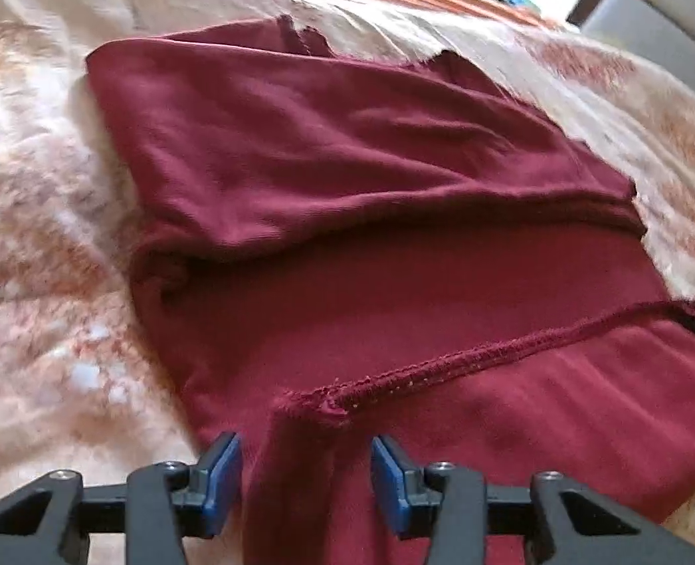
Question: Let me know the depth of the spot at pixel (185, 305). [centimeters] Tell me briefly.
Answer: Depth: 19.4 cm.

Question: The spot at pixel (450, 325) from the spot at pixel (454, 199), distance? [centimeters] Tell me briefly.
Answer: Around 7.7 cm.

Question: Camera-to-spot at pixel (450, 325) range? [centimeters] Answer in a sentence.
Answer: I'd estimate 23.4 cm.

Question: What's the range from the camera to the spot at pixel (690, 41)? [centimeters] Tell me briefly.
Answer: Somewhere near 126.0 cm.

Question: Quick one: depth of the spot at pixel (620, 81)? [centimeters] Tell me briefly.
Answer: Approximately 65.6 cm.

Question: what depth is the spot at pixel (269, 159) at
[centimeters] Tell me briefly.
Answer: Depth: 24.6 cm.

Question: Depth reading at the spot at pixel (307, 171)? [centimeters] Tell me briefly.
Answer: Approximately 25.1 cm.

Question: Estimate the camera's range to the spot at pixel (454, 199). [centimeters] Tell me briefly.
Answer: 27.2 cm from the camera.

